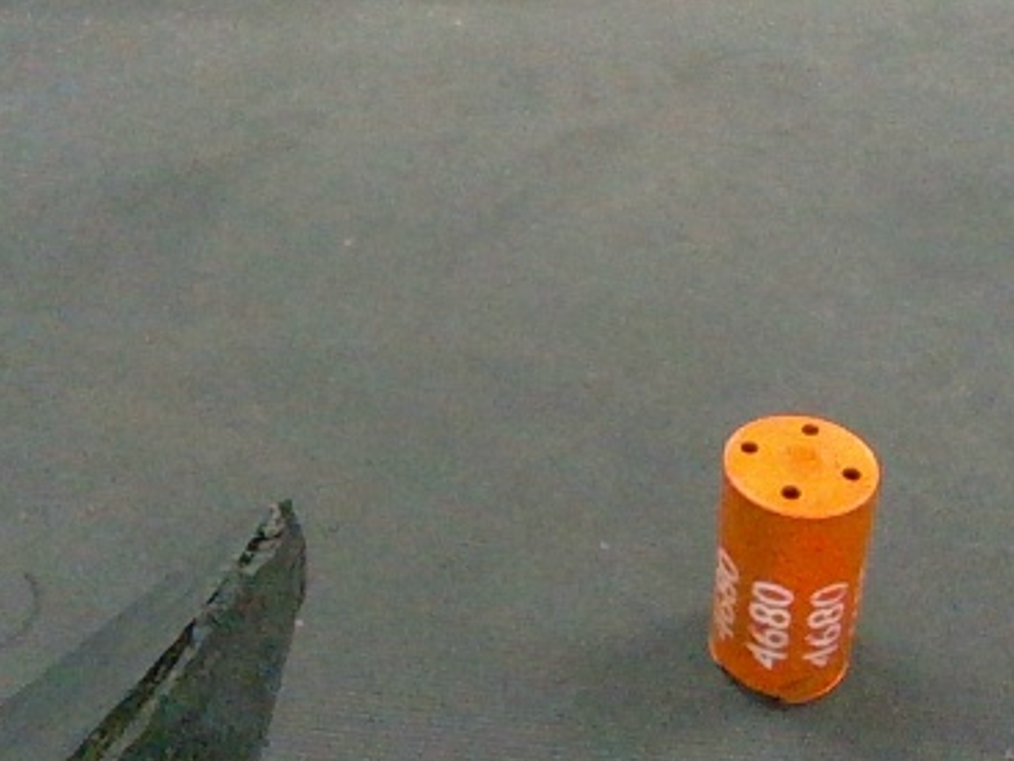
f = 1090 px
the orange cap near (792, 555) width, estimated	0.042 m
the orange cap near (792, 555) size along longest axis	0.089 m
